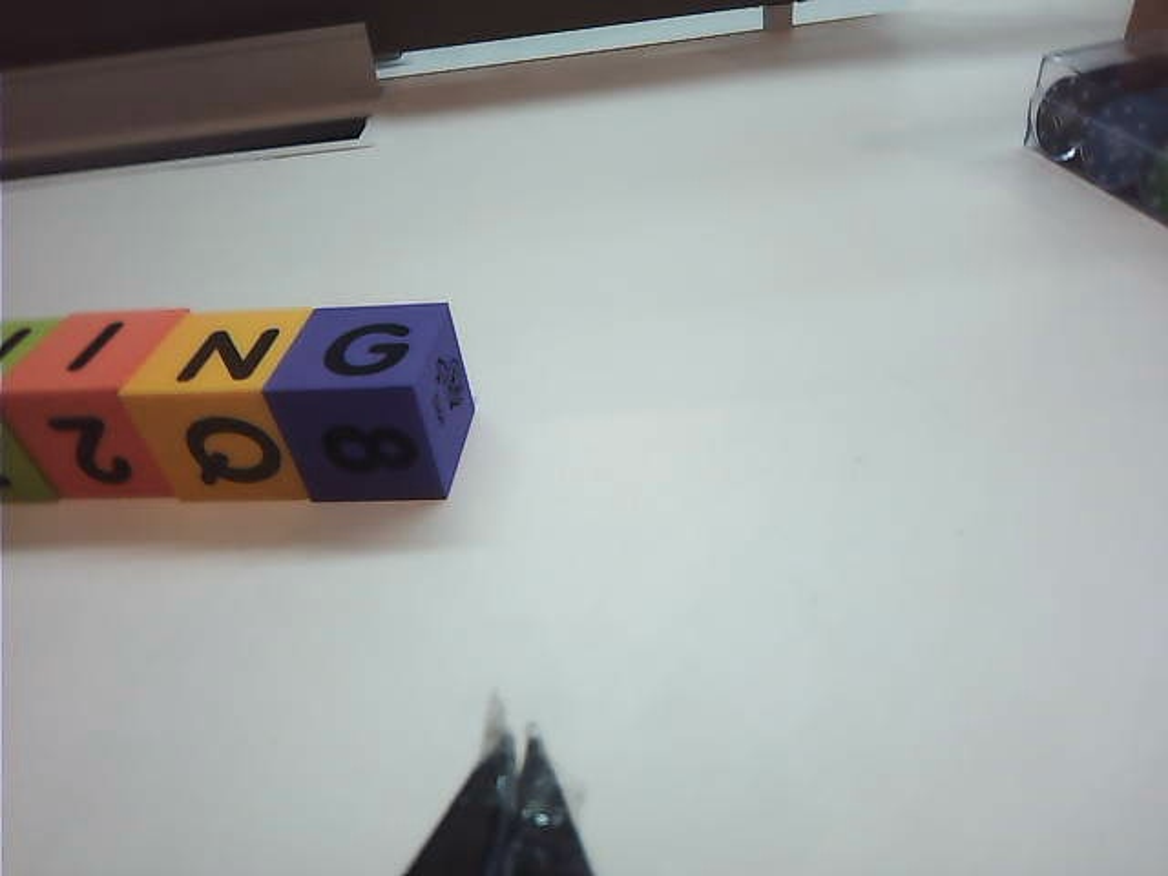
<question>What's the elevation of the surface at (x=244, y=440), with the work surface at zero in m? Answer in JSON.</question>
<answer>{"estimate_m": 0.031}</answer>
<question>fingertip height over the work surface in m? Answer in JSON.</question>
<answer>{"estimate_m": 0.115}</answer>
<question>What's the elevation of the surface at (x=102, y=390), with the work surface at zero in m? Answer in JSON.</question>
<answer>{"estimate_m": 0.052}</answer>
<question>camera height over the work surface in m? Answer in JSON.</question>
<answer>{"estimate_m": 0.203}</answer>
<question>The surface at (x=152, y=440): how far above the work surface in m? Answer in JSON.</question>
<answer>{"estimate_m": 0.031}</answer>
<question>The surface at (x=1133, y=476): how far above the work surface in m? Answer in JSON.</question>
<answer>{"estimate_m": 0.000}</answer>
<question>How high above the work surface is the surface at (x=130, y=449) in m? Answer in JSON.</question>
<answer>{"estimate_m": 0.026}</answer>
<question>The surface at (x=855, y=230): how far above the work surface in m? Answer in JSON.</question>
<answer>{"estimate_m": 0.000}</answer>
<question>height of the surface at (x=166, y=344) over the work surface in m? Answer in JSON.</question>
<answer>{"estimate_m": 0.053}</answer>
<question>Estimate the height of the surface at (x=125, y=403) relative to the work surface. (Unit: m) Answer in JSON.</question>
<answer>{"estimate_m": 0.047}</answer>
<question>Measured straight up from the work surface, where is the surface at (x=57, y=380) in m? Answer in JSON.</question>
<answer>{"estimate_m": 0.053}</answer>
